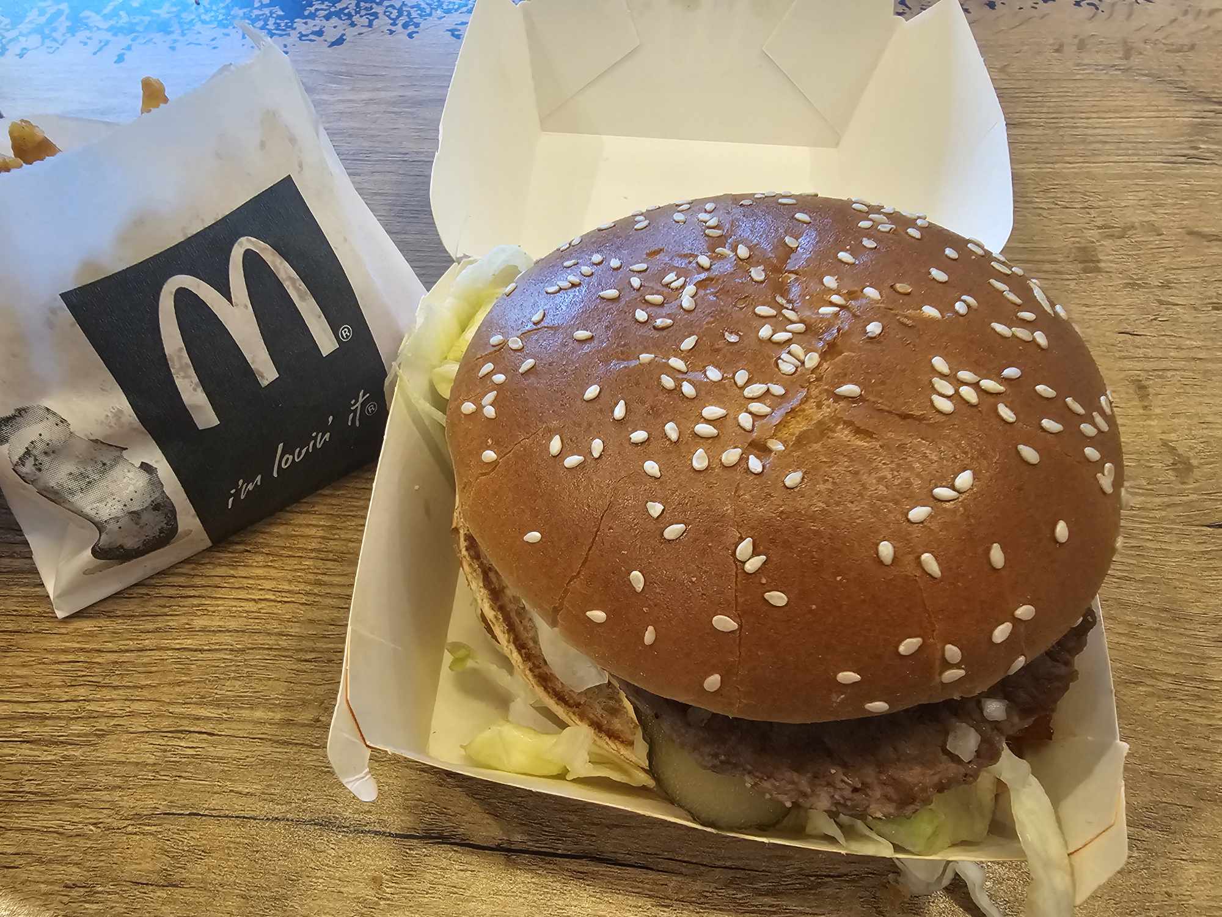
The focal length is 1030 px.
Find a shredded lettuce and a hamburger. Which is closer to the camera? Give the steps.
Shredded lettuce: at (548, 754), depth: about 20.5 cm
Hamburger: at (788, 502), depth: about 16.6 cm
Comparison: 16.6 < 20.5
Answer: hamburger
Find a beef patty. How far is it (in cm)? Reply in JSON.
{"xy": [871, 742], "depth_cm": 18.4}
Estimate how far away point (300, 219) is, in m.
0.226
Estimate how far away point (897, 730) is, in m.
0.184
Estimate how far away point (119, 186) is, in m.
0.200
